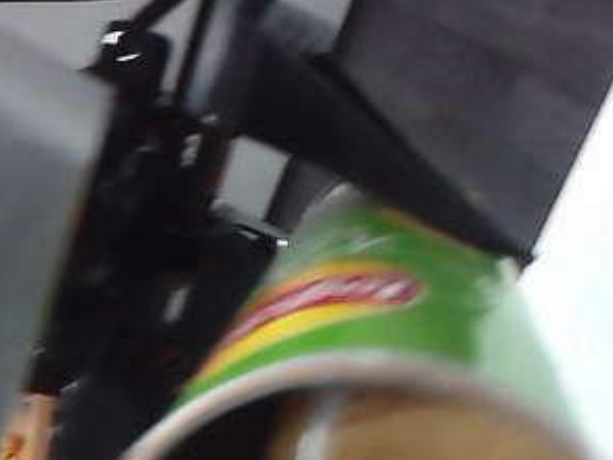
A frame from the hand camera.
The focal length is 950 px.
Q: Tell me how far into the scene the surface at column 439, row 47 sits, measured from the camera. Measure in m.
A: 2.568 metres
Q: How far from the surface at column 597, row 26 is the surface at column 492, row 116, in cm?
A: 34.8 centimetres
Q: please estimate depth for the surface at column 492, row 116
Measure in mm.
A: 2149 millimetres
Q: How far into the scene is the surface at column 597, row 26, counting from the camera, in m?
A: 1.866 metres
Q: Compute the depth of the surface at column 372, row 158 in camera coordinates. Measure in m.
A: 0.213 metres
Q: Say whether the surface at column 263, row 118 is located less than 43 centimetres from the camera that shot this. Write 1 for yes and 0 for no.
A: 1
